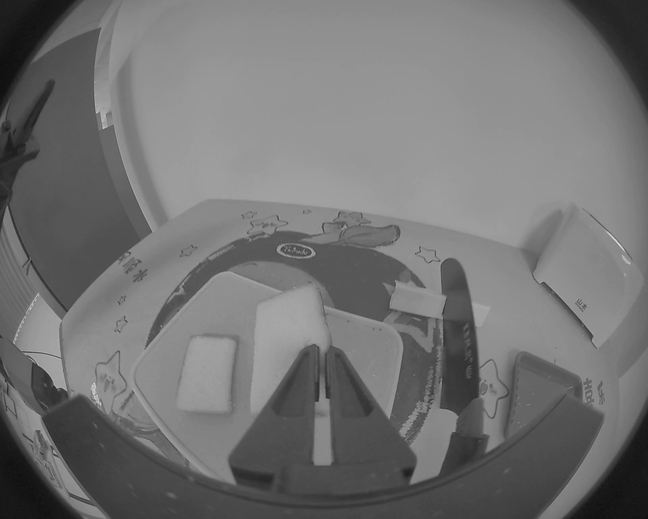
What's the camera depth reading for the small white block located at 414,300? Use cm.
18.6 cm
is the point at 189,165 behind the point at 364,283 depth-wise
yes
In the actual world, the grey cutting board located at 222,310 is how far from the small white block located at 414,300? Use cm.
23.3 cm
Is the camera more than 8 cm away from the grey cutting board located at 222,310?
yes
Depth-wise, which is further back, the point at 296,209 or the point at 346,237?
the point at 296,209
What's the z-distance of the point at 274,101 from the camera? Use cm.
28.7 cm
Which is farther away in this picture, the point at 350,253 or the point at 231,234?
the point at 231,234
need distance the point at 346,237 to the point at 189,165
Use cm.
59.5 cm
